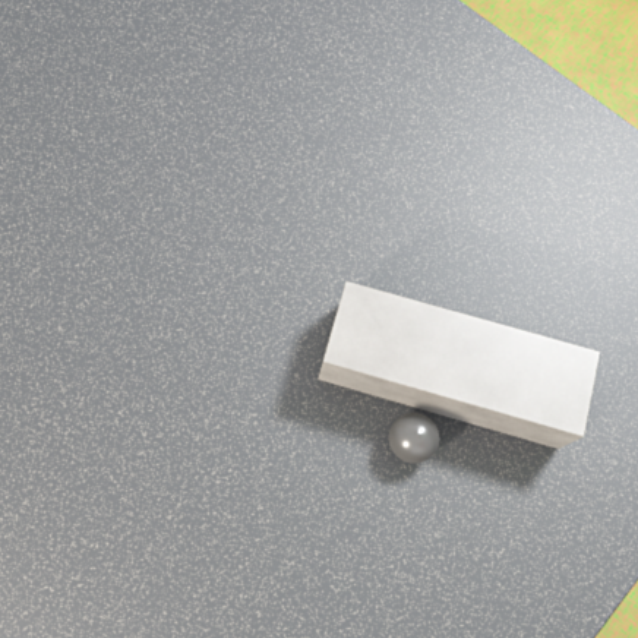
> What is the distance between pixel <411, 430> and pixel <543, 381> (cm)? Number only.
13.0
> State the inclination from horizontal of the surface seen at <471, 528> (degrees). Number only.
0
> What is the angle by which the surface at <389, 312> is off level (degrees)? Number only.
0
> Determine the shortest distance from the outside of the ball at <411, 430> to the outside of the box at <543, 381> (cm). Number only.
1.1
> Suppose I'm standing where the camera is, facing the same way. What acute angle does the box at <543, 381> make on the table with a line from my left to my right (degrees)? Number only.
15
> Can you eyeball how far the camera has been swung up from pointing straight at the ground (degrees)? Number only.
18
